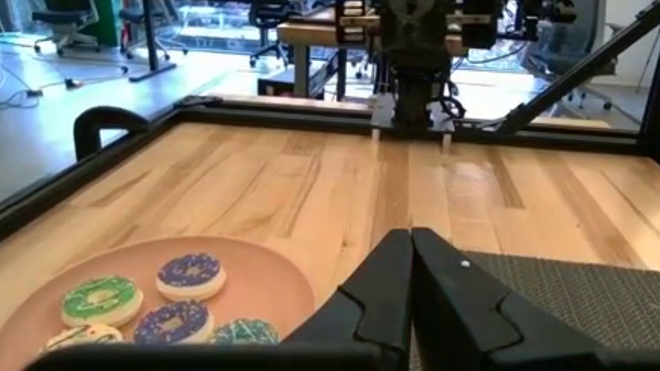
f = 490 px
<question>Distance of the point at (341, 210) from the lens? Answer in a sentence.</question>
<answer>It's roughly 52.3 centimeters from the lens.</answer>
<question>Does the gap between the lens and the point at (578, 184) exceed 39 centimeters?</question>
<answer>Yep</answer>
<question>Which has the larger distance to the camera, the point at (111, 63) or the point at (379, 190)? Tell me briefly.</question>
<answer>The point at (111, 63), by depth.</answer>
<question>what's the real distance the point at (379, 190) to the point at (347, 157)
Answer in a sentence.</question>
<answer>It's about 11.1 centimeters.</answer>
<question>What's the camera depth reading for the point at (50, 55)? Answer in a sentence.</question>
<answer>That's 492.8 centimeters.</answer>
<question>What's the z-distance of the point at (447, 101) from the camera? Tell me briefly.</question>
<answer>Approximately 75.3 centimeters.</answer>
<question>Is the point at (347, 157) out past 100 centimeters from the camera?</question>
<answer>Nope</answer>
